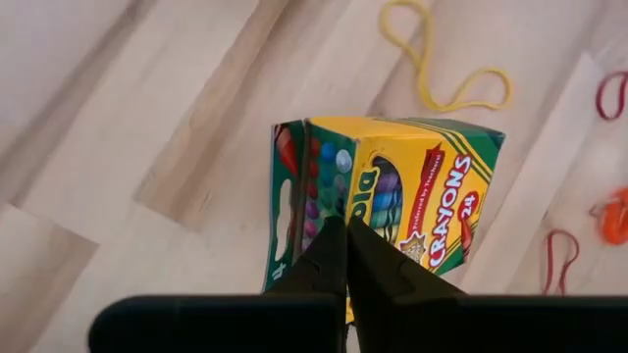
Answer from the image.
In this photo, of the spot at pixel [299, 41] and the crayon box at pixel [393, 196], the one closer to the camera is the crayon box at pixel [393, 196].
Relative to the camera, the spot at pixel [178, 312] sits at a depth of 1.4 inches.
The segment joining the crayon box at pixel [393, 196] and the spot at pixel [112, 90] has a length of 6.2 inches.
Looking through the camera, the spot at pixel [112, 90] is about 6.6 inches away.
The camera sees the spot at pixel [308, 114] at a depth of 7.9 inches.
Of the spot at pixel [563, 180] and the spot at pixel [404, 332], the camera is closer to the spot at pixel [404, 332].
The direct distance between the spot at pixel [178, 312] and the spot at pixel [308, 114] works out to 6.9 inches.
